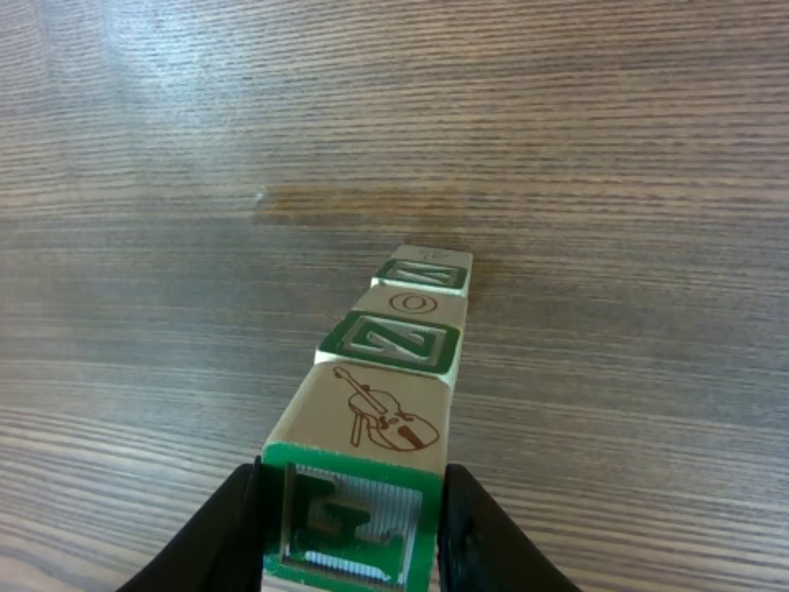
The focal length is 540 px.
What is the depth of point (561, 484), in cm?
24.3
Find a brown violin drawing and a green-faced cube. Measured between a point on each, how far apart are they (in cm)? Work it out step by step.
Brown violin drawing: pixel (400, 430), depth ≈ 9.4 cm
Green-faced cube: pixel (355, 443), depth ≈ 8.9 cm
Offset in the image plane ≈ 0.8 cm
Depth offset = 9.4 - 8.9 = 0.5 cm
Distance = sqrt(offset in the image plane^2 + depth offset^2) = sqrt(0.8^2 + 0.5^2) = 0.9 cm
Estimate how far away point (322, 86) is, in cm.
22.2
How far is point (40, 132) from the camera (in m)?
0.27
